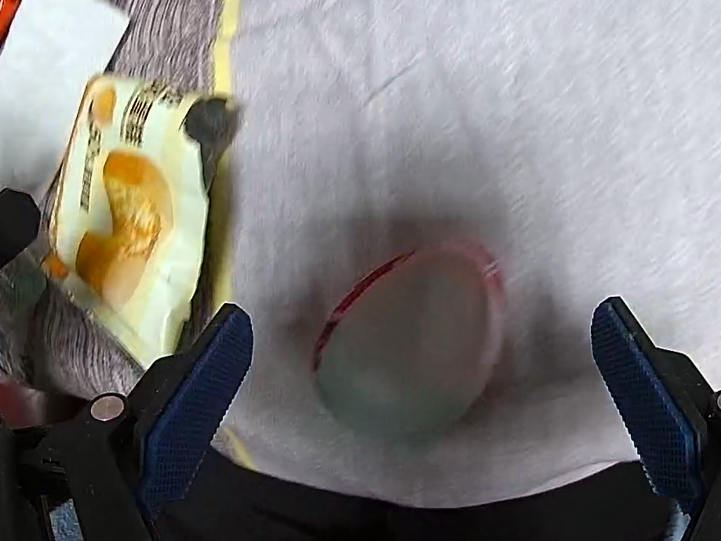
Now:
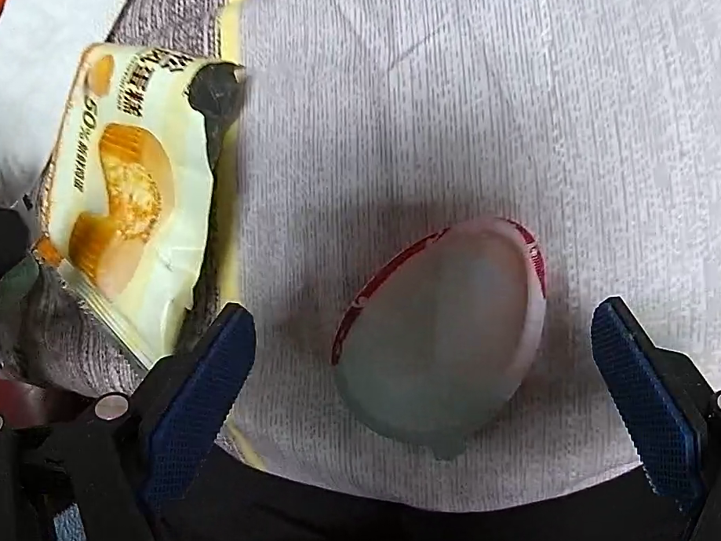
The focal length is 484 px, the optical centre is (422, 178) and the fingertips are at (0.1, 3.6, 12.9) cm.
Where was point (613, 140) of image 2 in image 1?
[573, 167]
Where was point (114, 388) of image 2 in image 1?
[114, 390]
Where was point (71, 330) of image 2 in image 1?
[76, 338]
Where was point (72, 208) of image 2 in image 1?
[78, 226]
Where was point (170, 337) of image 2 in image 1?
[170, 345]
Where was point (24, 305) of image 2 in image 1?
[31, 316]
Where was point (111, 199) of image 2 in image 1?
[114, 219]
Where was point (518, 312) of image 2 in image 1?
[479, 327]
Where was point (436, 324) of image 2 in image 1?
[404, 335]
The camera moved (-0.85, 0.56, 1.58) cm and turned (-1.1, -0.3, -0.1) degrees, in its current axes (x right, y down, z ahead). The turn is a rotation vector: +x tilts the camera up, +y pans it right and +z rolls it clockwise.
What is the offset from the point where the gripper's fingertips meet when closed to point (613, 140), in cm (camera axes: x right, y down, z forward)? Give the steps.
Match in image 1: (573, 167)
Lens distortion: too large to triangulate
Estimated depth ≈ 14.9 cm
Right of the camera ≈ 6.3 cm
Down from the camera ≈ -1.2 cm
From the fingertips = (right, down, depth) − fingertips = (6.3, -1.2, 14.9) − (0.1, 3.6, 12.9) = (6.2, -4.8, 2.0) cm
Is that point where the fingertips would close? no
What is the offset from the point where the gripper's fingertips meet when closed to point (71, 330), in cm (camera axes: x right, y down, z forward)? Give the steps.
Match in image 1: (76, 338)
Lens distortion: too large to triangulate
Estimated depth ≈ 17.9 cm
Right of the camera ≈ -16.9 cm
Down from the camera ≈ 7.3 cm
From the fingertips = (right, down, depth) − fingertips = (-16.9, 7.3, 17.9) − (0.1, 3.6, 12.9) = (-17.0, 3.7, 5.0) cm
Is that point where the fingertips would close? no
